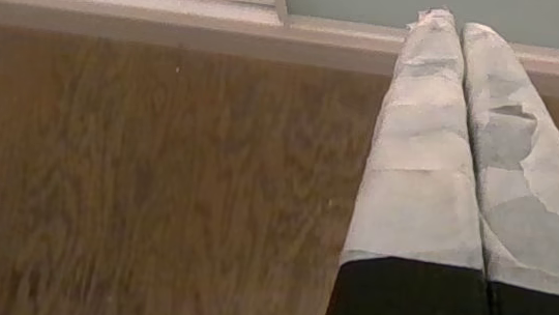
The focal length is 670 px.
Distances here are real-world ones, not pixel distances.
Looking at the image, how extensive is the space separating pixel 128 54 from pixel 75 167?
0.140m

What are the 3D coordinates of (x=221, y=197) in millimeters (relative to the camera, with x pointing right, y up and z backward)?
(-59, -41, -739)

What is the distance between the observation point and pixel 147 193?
0.750 metres

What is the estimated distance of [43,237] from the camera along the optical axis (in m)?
0.748

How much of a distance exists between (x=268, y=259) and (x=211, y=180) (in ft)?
0.347

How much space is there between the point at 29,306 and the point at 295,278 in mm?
263

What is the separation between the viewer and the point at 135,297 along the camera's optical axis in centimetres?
71.9

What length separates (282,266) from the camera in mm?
710

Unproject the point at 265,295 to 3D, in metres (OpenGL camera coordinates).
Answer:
(-0.011, -0.138, -0.704)

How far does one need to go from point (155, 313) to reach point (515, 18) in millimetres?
459

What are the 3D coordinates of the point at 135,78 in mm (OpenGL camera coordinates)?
(-161, 92, -791)

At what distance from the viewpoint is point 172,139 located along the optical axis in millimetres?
765

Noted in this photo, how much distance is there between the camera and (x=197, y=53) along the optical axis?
79.2cm

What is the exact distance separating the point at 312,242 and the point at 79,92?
315 mm

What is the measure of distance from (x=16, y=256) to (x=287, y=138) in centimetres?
29.7

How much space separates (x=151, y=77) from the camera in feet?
2.591

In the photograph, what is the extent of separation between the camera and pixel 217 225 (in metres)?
0.731

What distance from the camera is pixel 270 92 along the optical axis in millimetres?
768
